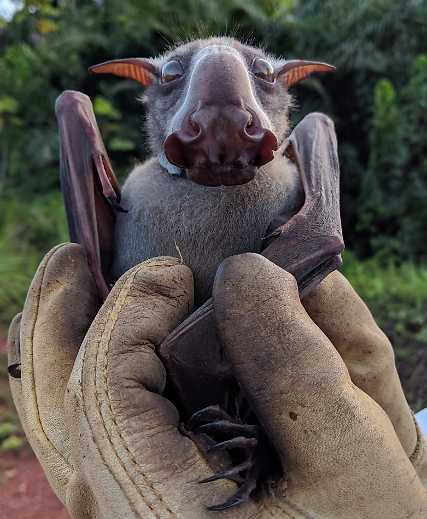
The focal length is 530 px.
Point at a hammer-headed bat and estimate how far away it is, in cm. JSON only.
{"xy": [206, 190], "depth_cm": 26.2}
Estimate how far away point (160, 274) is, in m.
0.231
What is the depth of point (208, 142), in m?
0.204
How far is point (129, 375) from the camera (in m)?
0.213
